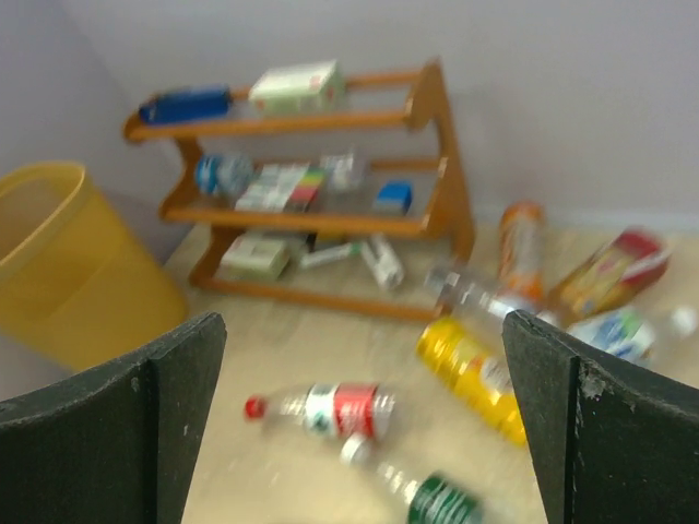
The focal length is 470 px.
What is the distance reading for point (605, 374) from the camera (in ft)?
0.290

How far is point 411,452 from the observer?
56.4cm

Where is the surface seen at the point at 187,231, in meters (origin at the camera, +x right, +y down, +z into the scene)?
(-0.367, -0.068, 1.084)

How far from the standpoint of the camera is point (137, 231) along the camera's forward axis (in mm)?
986

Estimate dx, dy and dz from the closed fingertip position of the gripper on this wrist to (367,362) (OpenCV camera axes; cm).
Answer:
(2.2, 12.5, 51.9)

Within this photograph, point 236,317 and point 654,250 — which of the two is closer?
point 654,250

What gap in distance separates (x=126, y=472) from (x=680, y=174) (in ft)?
2.300

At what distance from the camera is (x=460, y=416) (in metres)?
0.571

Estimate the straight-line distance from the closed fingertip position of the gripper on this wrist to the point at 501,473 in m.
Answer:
0.455

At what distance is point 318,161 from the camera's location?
0.738 meters

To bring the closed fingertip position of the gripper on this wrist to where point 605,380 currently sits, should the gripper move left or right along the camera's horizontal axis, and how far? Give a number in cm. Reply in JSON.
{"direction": "right", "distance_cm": 4.3}

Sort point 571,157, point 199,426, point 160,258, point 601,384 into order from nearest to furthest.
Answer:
point 601,384 → point 199,426 → point 571,157 → point 160,258

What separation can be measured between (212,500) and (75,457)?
2.029 ft

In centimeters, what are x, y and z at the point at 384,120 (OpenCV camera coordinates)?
(3.9, -15.5, 52.0)

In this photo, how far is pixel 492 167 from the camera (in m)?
0.697

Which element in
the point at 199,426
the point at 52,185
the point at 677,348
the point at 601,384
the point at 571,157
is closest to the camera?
the point at 601,384

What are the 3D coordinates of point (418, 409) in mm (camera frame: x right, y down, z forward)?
(89, 189, 596)

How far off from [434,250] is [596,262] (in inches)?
9.94

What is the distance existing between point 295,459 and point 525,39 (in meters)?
0.587

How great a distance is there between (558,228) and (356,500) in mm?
481

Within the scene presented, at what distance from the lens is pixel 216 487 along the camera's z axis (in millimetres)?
621

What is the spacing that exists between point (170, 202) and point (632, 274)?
2.335 feet

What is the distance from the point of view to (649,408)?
71mm

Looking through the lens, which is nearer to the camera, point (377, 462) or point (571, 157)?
point (377, 462)

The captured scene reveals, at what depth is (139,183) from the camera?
0.986m

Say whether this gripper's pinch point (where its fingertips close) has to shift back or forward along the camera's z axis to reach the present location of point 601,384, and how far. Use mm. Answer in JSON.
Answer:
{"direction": "back", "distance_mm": 63}

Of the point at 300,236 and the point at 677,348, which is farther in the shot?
the point at 300,236
